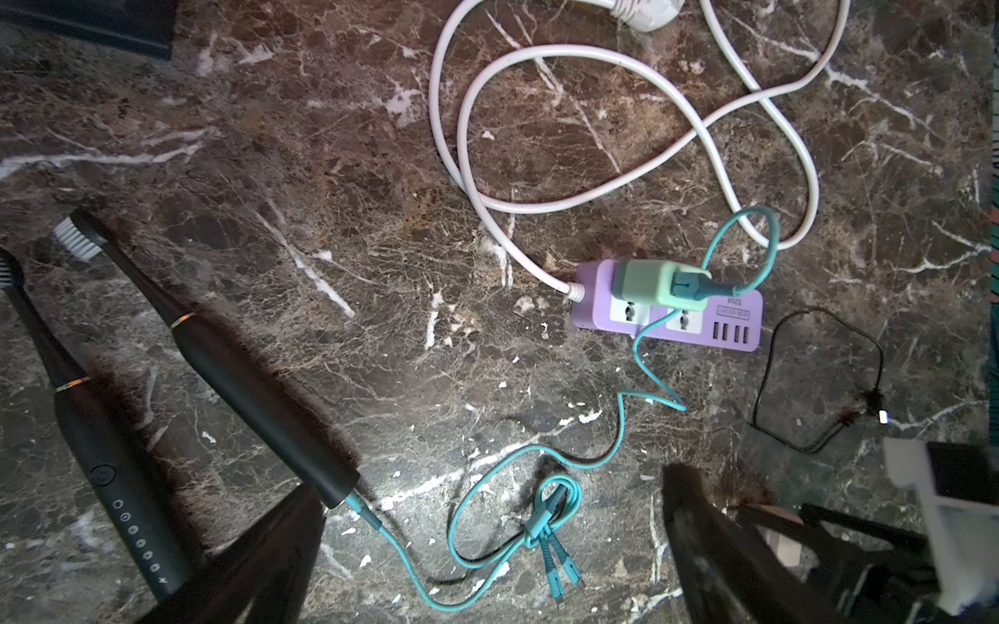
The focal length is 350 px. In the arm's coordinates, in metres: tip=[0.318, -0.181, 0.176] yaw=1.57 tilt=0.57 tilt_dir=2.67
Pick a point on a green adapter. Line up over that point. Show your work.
Green adapter: at (648, 284)
Going straight down, the gripper lands at: (427, 387)
Offset right in the image: about 0.128 m
Offset up in the image: about 0.066 m
Image right, in the arm's axes = (cos(yaw), sin(yaw)) = (cos(1.57), sin(1.57)) = (0.001, 1.000)
Image up, in the arm's axes = (-sin(yaw), cos(yaw)) = (-1.000, 0.001)
Move = offset right * image right + offset up * image up = 0.128 * (0.001, 1.000) + 0.066 * (-1.000, 0.001) = (-0.066, 0.128) m
Goal = tip + move = (0.318, -0.181) + (-0.066, 0.128) = (0.252, -0.053) m
Length of the move = sqrt((-0.066)^2 + 0.128^2) = 0.144 m
Lined up already (within 0.02 m)? 0.144 >= 0.02, so no
